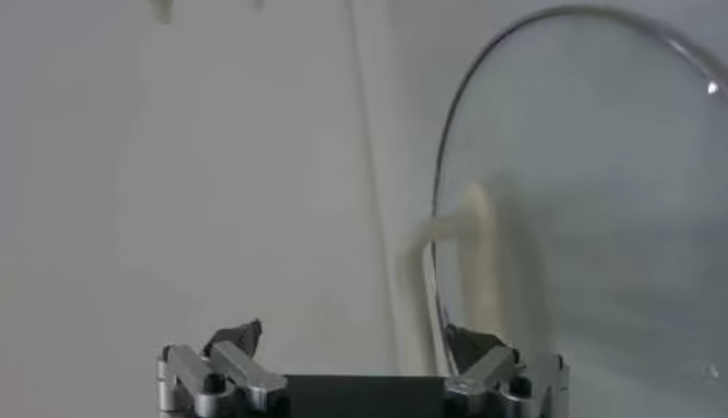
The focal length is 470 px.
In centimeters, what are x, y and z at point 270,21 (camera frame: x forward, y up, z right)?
(59.5, 24.1, -12.2)

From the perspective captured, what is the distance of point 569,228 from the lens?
0.227 meters

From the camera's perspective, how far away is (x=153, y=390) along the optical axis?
521 millimetres

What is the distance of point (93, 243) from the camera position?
52.5cm

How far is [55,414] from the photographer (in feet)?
1.628

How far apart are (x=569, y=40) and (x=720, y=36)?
0.069 m

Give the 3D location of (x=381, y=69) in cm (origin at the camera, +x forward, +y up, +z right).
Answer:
(49.2, 14.6, 1.8)

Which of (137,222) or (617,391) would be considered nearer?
(617,391)

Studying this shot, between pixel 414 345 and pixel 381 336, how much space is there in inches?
3.65

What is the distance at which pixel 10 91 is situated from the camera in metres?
0.524

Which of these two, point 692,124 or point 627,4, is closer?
point 692,124

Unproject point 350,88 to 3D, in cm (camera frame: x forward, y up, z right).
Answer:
(59.3, 15.3, -1.8)

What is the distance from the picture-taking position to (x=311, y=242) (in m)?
0.580

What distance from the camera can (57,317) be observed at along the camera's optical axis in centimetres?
50.8

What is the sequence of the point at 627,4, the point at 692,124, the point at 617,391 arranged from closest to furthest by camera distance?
the point at 692,124 < the point at 627,4 < the point at 617,391

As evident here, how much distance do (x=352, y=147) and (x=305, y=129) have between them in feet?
0.210

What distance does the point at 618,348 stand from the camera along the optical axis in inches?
8.03

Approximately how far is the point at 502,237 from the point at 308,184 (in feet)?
1.110

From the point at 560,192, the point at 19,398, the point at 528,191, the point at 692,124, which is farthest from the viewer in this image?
the point at 19,398

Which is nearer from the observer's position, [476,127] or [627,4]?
[627,4]

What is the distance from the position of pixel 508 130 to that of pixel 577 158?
0.059 metres

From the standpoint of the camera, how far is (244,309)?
21.78 inches
